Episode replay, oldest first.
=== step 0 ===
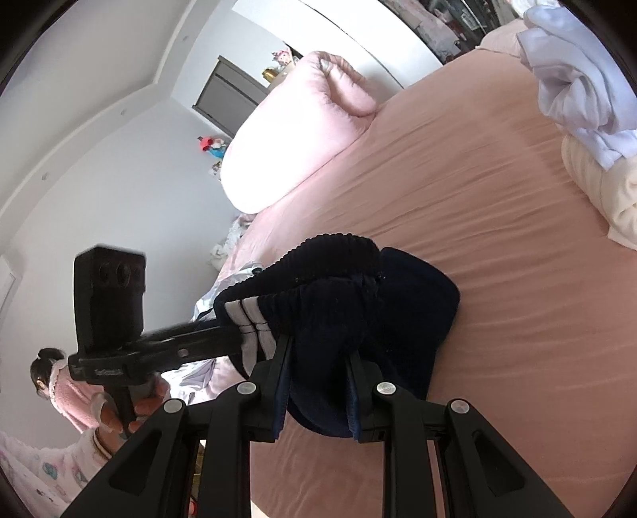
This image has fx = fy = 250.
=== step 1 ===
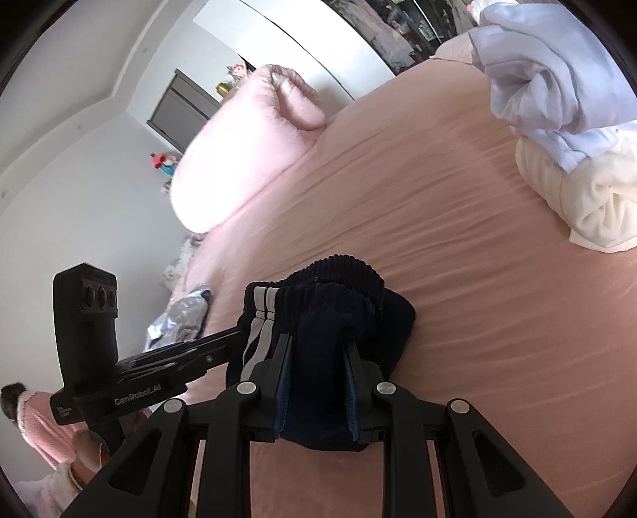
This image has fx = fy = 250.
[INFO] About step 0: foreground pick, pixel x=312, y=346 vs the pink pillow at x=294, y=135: pixel x=312, y=346
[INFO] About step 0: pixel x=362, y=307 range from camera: 10 cm
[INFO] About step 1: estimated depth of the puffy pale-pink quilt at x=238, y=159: 83 cm
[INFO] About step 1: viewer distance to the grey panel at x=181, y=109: 190 cm
